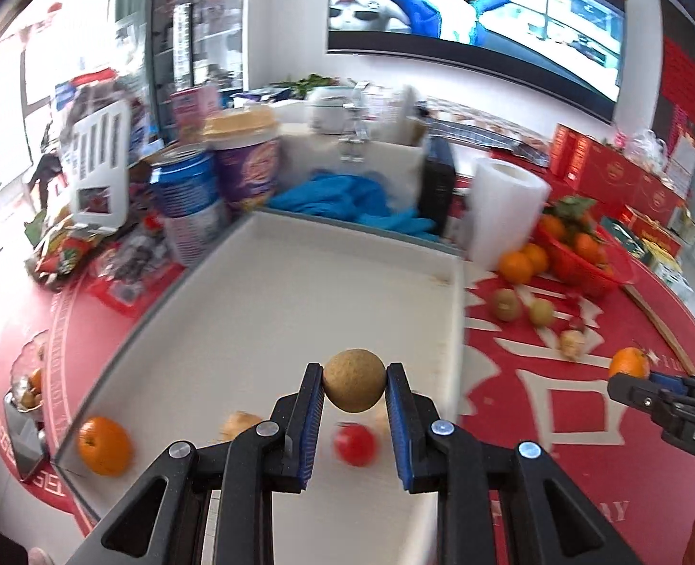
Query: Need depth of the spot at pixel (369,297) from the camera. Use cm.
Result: 23.8
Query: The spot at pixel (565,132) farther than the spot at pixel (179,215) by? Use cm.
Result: 82.4
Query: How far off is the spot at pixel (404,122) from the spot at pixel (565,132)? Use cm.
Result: 145.2
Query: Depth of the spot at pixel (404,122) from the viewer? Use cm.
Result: 25.3
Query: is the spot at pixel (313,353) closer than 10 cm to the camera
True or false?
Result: false
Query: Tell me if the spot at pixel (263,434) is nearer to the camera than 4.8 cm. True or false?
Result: false
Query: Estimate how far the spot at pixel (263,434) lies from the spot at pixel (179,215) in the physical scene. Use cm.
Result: 21.4
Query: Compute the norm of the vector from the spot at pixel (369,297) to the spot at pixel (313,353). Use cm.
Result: 6.9
